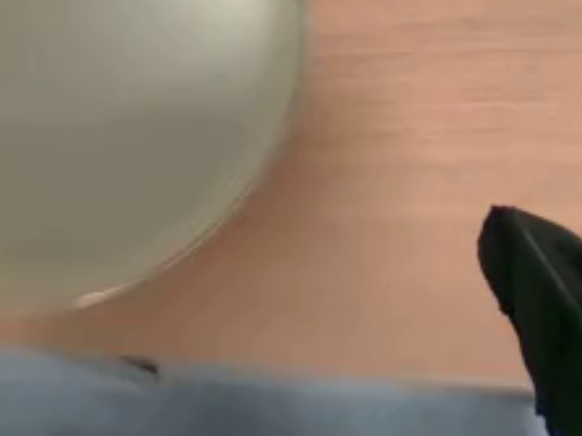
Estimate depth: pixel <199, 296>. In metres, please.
It's 0.243 metres away.
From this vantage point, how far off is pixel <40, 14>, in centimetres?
Roughly 27.6 centimetres.
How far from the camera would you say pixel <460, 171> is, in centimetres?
The camera is 25.2 centimetres from pixel <460, 171>.
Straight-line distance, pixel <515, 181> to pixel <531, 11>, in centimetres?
It comes to 5.2 centimetres.
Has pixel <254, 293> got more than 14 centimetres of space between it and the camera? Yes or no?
yes
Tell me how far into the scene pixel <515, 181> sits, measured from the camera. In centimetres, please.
I'd say 25.0 centimetres.
